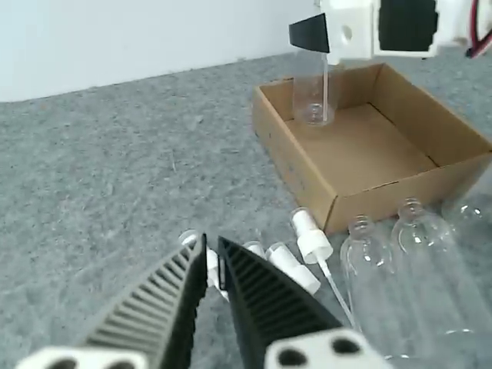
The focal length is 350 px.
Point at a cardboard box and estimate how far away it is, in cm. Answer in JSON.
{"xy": [295, 166], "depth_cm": 32.1}
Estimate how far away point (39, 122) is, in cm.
42.5
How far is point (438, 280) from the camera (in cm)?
26.2
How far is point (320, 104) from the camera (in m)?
0.36
